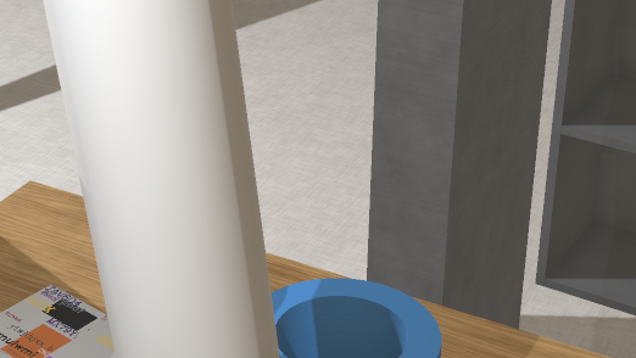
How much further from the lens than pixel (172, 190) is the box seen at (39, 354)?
approx. 32.5 centimetres

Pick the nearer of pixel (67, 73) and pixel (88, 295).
pixel (67, 73)

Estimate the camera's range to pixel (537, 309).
approx. 257.1 centimetres

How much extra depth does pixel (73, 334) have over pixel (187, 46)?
approx. 36.8 centimetres

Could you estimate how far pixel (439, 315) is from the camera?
approx. 94.3 centimetres

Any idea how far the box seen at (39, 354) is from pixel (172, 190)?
approx. 35.6 centimetres

